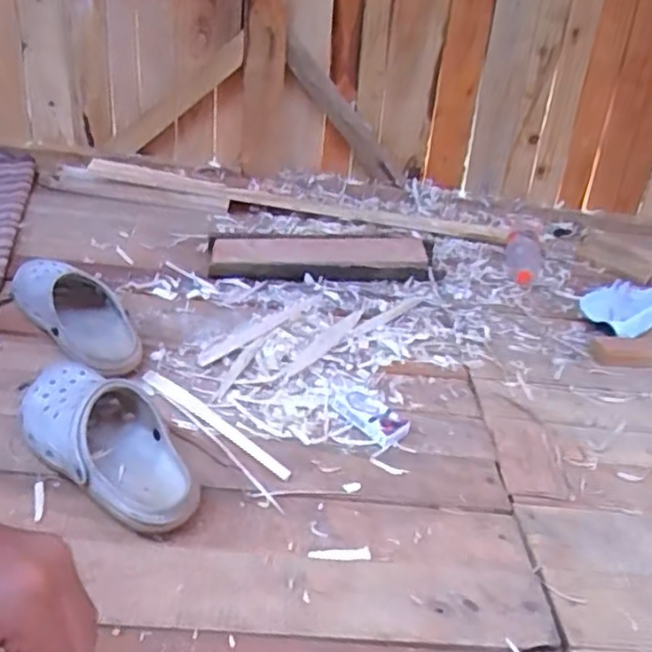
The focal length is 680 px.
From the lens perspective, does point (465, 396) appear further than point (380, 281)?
No

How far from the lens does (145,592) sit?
628mm

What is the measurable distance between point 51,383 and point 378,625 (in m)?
0.450

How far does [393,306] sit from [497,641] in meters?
0.609

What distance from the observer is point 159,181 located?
4.398ft

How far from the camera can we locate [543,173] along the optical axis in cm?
163.1

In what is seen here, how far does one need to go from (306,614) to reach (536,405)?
50.1 cm

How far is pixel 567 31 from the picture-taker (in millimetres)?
1472

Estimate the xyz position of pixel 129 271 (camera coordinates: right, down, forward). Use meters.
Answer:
(-0.328, -0.092, 1.122)

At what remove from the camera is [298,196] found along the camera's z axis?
1.465 metres

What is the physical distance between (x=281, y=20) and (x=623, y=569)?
117.1 cm

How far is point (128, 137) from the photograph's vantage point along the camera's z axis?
149.3 cm

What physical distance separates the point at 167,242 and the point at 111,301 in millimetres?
302

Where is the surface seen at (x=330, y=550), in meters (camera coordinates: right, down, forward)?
(0.004, 0.234, 0.705)

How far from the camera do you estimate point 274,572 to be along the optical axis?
666 millimetres

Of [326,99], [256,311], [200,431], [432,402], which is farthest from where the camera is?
[326,99]

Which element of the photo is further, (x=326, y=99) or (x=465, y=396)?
(x=326, y=99)

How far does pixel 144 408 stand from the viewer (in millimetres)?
778

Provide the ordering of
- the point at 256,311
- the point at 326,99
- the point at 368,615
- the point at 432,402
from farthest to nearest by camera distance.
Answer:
the point at 326,99, the point at 256,311, the point at 432,402, the point at 368,615

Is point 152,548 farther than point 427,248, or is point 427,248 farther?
point 427,248

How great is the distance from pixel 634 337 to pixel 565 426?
1.060ft

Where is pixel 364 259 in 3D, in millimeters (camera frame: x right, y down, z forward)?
(68, -119, 1213)

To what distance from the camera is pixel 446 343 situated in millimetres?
1084
